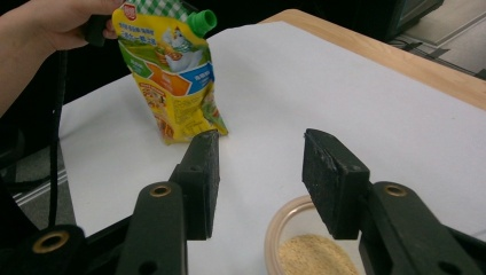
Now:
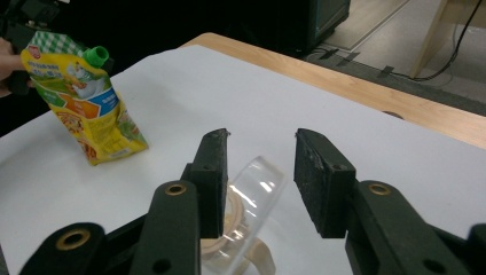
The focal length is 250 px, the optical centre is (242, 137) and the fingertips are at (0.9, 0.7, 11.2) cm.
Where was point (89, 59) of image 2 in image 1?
[195, 25]
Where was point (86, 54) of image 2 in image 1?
[191, 18]
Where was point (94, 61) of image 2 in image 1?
[199, 28]
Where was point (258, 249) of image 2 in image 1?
out of view
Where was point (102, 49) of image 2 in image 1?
[211, 14]
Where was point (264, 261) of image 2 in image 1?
out of view
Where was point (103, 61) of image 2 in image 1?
[209, 29]
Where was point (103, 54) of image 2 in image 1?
[211, 20]
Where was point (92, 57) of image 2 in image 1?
[198, 23]
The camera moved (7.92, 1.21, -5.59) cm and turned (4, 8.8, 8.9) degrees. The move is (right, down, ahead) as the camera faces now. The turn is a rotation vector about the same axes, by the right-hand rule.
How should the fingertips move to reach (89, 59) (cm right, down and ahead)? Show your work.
In image 1: (195, 25)
Lens distortion: small
With the camera's turn undone = (195, 25) rotated by (-4, -8.8, -8.9) degrees = (140, 52)
Shift in x = 140 - 89 = 51 px
Pixels from centre = 140 - 242 = -102 px
Depth = (focal length * move right - pixels from centre * move ahead) / shift = (250 * 7.92 - (-102) * (-5.59)) / 51 = (1980 - 570.18) / 51 = 1409.82 / 51 = 27.6 cm
Right of the camera = (x - centre x) * depth / focal length = (89 - 242) * 27.6 / 250 = -16.9 cm
Down from the camera = (y - centre y) * depth / focal length = (59 - 137) * 27.6 / 250 = -8.6 cm
Offset = (right, down, depth) - fingertips = (-16.9, -8.6, 27.6) - (0.9, 0.7, 11.2) = (-17.8, -9.3, 16.4) cm
Between the fingers? no
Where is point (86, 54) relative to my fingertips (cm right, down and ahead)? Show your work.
In image 1: (191, 18)
Lens distortion: small
With the camera's turn undone = (191, 18) rotated by (-4, -8.8, -8.9) degrees = (134, 46)
Shift in x = 134 - 86 = 48 px
Pixels from centre = 134 - 242 = -108 px
Depth = (focal length * move right - pixels from centre * move ahead) / shift = (250 * 7.92 - (-108) * (-5.59)) / 48 = (1980 - 603.72) / 48 = 1376.28 / 48 = 28.7 cm
Right of the camera ≈ -18.1 cm
Down from the camera ≈ -9.6 cm
Offset = (right, down, depth) - fingertips = (-18.1, -9.6, 28.7) - (0.9, 0.7, 11.2) = (-19.0, -10.3, 17.5) cm
Between the fingers? no
